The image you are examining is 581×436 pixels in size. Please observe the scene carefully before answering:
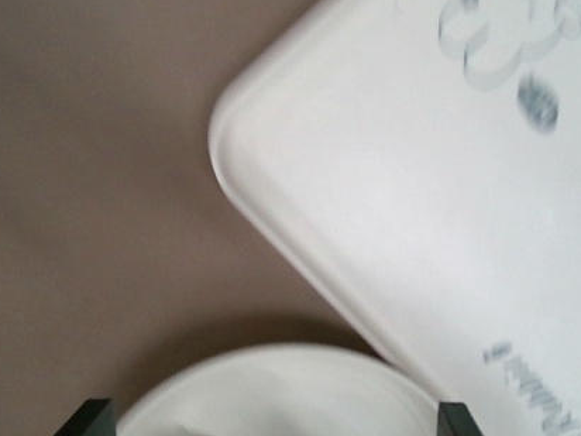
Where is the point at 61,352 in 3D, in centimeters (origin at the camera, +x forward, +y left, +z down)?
(26.1, 10.8, 6.4)

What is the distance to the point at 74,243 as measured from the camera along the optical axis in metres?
0.251

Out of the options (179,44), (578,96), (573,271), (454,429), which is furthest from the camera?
(573,271)

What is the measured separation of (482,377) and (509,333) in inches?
1.09

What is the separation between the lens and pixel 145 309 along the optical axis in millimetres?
261

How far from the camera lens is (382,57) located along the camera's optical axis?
9.65 inches

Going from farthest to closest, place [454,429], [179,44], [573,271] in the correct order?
[573,271]
[179,44]
[454,429]

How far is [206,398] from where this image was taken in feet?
0.884

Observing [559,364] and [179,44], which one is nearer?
[179,44]

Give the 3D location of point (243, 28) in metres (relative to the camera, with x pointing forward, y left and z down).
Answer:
(0.240, 0.020, -0.082)

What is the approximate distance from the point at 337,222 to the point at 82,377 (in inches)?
5.65

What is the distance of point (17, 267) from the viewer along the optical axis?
0.250 meters

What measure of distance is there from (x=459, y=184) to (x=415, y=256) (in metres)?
0.041

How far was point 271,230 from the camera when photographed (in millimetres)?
257

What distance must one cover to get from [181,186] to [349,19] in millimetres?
106

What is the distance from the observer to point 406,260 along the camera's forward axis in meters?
0.268

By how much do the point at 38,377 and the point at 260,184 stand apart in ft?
0.461

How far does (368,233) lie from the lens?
0.262 metres

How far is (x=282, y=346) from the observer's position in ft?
0.884

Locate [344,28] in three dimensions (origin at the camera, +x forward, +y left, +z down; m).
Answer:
(0.241, -0.024, -0.083)

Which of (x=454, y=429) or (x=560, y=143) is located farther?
(x=560, y=143)

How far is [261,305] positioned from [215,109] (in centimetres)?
9.5
